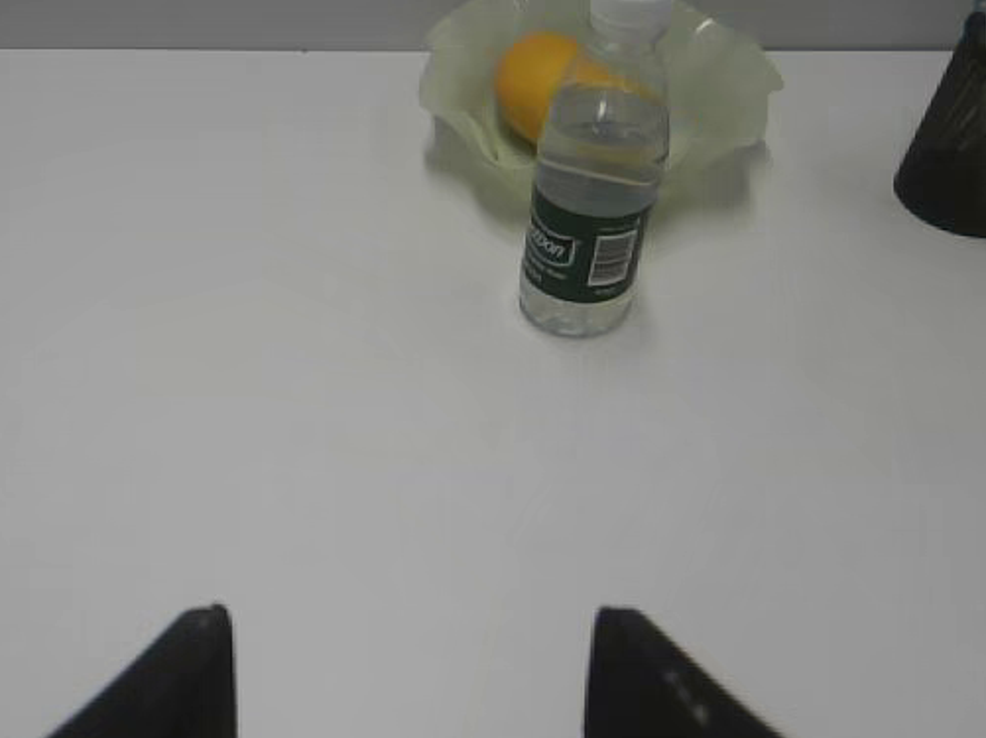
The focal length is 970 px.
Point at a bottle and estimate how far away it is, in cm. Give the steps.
Pixel: (605, 136)
Edges: (537, 147), (664, 164)
Span in pixels = sqrt((664 - 537)**2 + (164 - 147)**2) = 128 px
Physical span ~ 5.7 cm
Depth = focal length * physical span / span in pixels = 970 * 5.7 / 128 = 43.2 cm
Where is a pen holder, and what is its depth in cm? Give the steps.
Pixel: (959, 172)
Edges: (955, 50), (955, 233)
Span in pixels = 233 - 50 = 183 px
Physical span ~ 10.0 cm
Depth = focal length * physical span / span in pixels = 970 * 10.0 / 183 = 53.0 cm
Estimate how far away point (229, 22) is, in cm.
67.7
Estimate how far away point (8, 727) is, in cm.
35.8
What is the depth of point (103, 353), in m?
0.487
